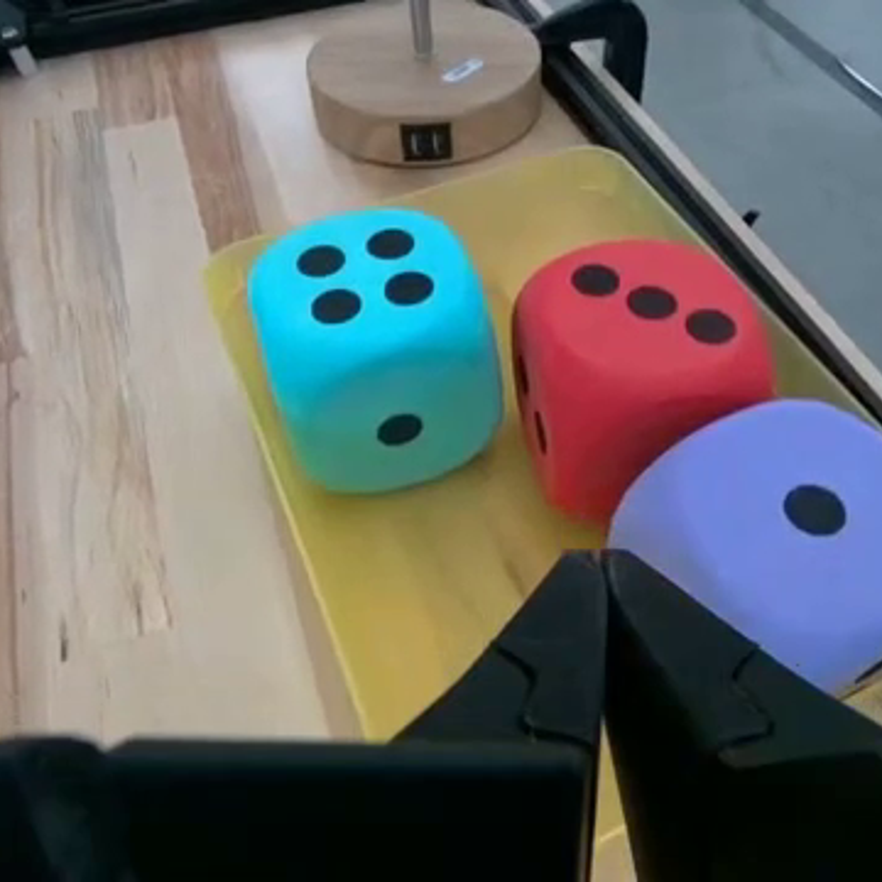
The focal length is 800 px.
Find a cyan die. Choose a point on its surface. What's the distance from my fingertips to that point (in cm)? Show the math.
Where the fingertips would meet: at (603, 578), depth ≈ 10.9 cm
Cyan die: at (371, 344), depth ≈ 26.3 cm
Forward = object depth - fingertip depth = 26.3 - 10.9 = 15.4 cm
Right of the fingertips ≈ -6.2 cm
Down from the fingertips ≈ -5.1 cm
Total distance = √(forward² + right² + down²) = √(15.4² + (-6.2)² + (-5.1)²) = 17.4 cm
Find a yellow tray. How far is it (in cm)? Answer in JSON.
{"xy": [449, 650], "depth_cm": 28.3}
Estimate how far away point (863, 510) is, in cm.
22.2
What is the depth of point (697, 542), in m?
0.22
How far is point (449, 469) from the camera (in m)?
0.32
